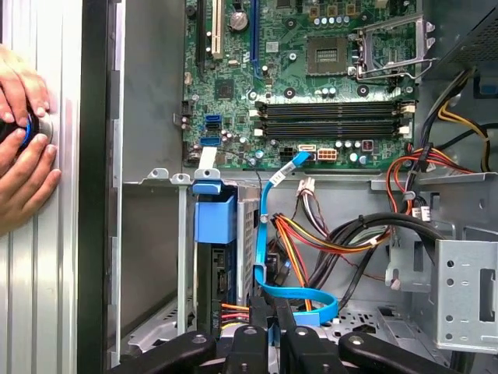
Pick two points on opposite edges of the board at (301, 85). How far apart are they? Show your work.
True span ≈ 24.2 cm
Endpoints: (184, 85), (414, 85)
Apparent span = 414 - 184 = 230 px
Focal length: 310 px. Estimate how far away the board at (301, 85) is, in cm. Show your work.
Distance from the camera = focal length * true span / apparent span = 310 * 24.2 / 230 = 32.6 cm
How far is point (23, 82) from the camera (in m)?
0.370
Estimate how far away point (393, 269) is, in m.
0.270
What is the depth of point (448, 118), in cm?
26.4
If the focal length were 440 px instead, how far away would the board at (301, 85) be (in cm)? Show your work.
Distance from the camera = focal length * true span / apparent span = 440 * 24.2 / 230 = 46.3 cm
